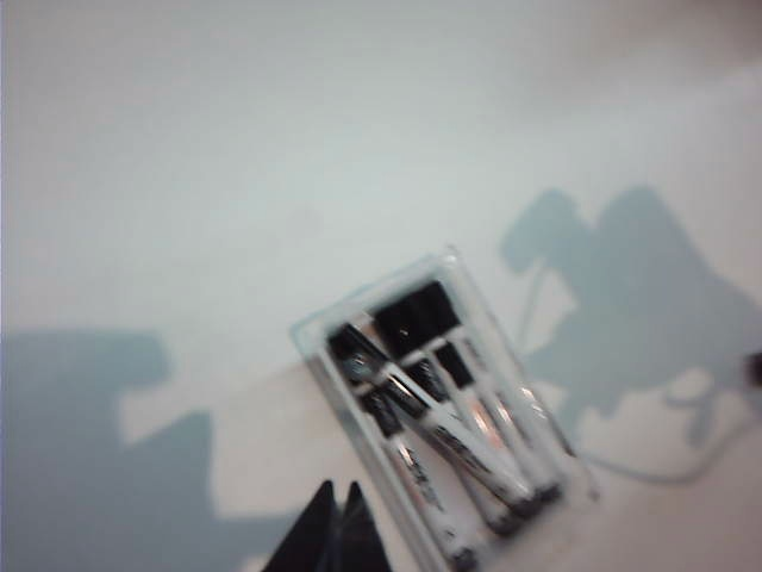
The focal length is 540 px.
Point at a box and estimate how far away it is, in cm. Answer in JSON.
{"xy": [312, 337], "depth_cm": 30.6}
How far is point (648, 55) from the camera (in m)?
0.47
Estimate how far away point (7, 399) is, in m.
0.25
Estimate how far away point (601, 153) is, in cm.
41.7
